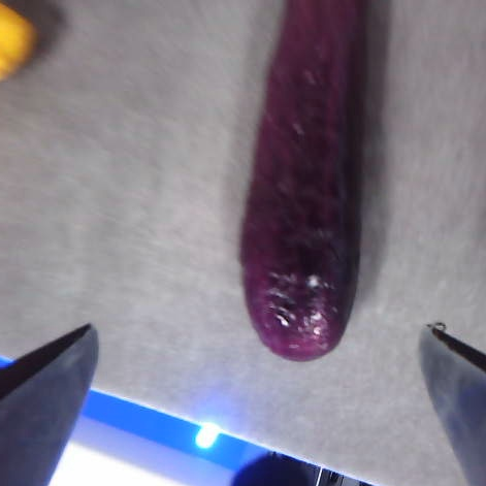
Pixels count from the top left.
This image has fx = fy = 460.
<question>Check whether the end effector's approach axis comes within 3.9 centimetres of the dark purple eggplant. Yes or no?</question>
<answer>Yes</answer>
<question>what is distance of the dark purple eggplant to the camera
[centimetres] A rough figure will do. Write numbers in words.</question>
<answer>Sixteen centimetres</answer>
